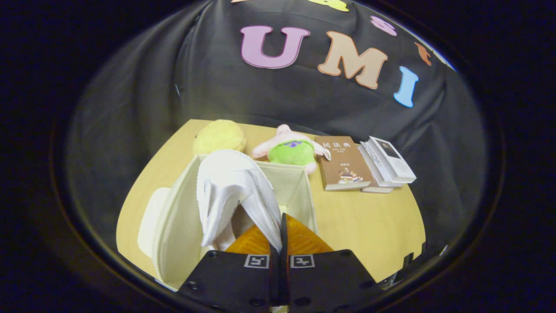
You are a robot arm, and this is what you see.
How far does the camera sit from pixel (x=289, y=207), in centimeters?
Approximately 31.1 cm.

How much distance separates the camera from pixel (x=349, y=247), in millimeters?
286 mm from the camera.

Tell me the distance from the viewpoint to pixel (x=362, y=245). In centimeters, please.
28.7 cm from the camera.

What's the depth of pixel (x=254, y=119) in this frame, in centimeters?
Maybe 75.5 cm.

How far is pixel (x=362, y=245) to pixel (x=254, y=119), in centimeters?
About 81.7 cm apart.

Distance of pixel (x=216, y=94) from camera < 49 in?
yes

